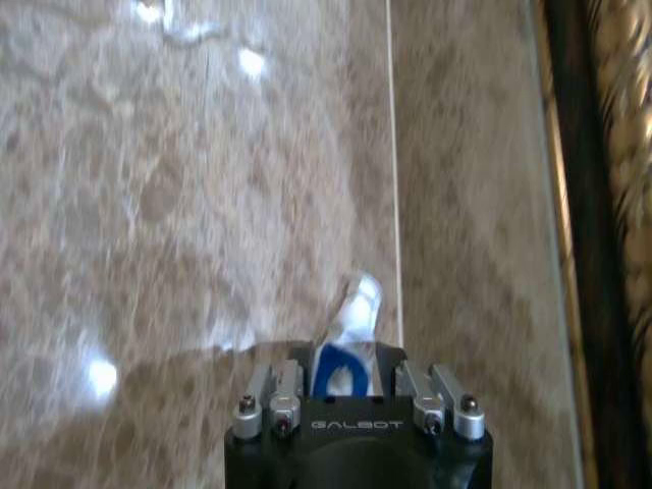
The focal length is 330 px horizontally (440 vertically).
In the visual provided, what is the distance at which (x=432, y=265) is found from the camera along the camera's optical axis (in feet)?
0.850

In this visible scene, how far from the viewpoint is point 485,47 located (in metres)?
0.231

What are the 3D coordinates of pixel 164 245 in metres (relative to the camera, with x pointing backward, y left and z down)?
(-0.196, 0.099, -0.004)

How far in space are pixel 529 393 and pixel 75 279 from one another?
10.09 inches

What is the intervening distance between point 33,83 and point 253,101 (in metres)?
0.122

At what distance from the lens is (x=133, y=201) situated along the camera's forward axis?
0.191 metres

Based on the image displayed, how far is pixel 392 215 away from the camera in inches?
11.59

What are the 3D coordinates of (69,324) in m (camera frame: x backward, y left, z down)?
(-0.168, 0.134, 0.028)

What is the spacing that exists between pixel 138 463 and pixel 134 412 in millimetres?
20

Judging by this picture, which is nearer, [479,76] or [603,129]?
[603,129]

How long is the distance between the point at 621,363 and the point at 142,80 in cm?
28.1

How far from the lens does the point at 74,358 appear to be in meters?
0.168

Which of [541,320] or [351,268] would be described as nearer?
[541,320]

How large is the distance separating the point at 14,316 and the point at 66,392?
36mm

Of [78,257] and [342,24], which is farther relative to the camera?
[342,24]

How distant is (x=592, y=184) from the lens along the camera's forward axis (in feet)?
0.550

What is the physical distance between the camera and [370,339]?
0.236 meters

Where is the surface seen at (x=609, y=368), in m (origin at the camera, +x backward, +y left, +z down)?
(-0.158, -0.134, 0.042)

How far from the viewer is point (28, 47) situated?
0.570 ft

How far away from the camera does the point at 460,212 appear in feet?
0.784

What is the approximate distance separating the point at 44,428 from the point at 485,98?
294mm
